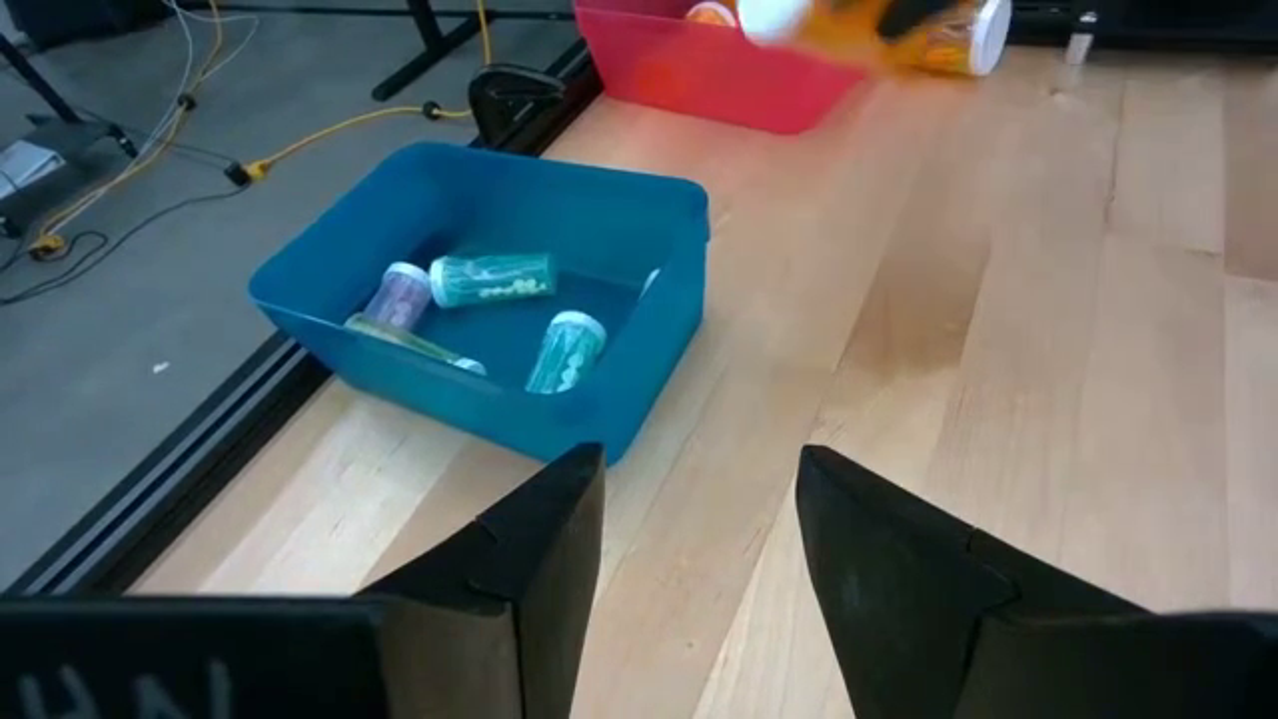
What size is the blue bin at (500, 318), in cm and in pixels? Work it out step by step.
Real size ≈ 20.3 cm
Opposite edges: (261, 267), (693, 332)
Size in pixels = √((693 − 261)² + (332 − 267)²) = 437 px
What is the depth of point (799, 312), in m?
0.32
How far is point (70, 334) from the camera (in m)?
1.95
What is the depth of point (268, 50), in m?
3.33
